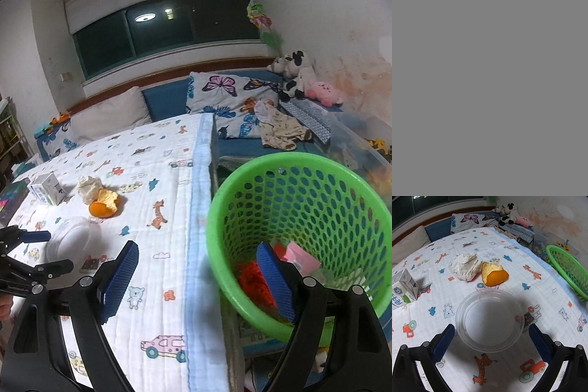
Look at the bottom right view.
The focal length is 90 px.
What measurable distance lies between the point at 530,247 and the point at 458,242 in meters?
0.81

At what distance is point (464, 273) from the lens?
15.3cm

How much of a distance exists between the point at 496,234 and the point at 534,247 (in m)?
0.59

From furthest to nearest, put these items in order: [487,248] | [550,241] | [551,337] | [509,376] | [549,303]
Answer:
[550,241]
[487,248]
[549,303]
[551,337]
[509,376]

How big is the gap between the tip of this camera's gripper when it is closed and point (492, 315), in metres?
0.01

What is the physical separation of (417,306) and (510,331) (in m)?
0.18

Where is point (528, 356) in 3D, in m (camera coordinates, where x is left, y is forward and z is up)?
(-0.054, 0.103, -0.088)

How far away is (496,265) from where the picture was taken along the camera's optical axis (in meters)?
0.18

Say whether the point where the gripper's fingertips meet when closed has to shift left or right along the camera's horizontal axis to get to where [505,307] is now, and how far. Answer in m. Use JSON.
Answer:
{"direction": "right", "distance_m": 0.023}

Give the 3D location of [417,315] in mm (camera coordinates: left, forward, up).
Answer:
(142, 136, -39)

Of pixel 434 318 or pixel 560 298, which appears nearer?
pixel 434 318

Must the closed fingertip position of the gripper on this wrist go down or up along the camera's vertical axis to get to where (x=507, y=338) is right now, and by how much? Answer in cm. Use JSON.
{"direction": "down", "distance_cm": 2.2}

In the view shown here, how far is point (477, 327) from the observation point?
12.9 centimetres

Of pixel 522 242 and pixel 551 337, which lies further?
pixel 522 242

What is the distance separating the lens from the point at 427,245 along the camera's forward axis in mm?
331

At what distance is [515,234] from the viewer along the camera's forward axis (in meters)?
0.88

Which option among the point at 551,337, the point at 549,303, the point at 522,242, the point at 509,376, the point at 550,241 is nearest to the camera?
the point at 509,376

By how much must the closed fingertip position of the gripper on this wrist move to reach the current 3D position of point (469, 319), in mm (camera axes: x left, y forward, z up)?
(33, 8, 2)

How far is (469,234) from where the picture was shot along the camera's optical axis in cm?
34.4

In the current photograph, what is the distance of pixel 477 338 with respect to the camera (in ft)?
0.39

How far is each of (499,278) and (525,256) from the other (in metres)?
0.14

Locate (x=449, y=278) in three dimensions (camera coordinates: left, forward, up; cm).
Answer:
(8.8, 18.7, 3.5)

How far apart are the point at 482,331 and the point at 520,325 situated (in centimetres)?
5.7

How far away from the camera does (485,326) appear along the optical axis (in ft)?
0.43

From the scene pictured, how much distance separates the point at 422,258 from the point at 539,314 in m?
0.39

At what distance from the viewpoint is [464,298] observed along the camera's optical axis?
0.16 meters

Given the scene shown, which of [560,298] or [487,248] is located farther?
[487,248]
